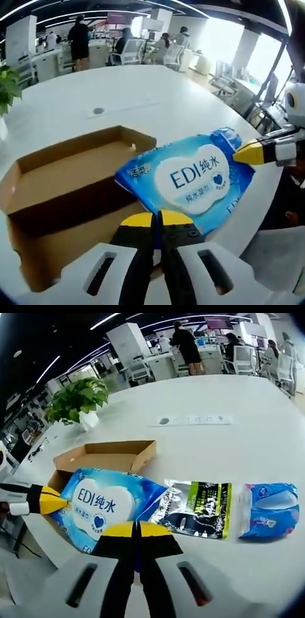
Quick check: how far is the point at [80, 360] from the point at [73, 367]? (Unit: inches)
17 inches
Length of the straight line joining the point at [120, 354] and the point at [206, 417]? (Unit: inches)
222 inches
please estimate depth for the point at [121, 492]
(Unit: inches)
6 inches
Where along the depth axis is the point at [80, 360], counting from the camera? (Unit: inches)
161 inches
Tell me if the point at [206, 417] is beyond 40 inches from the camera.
no
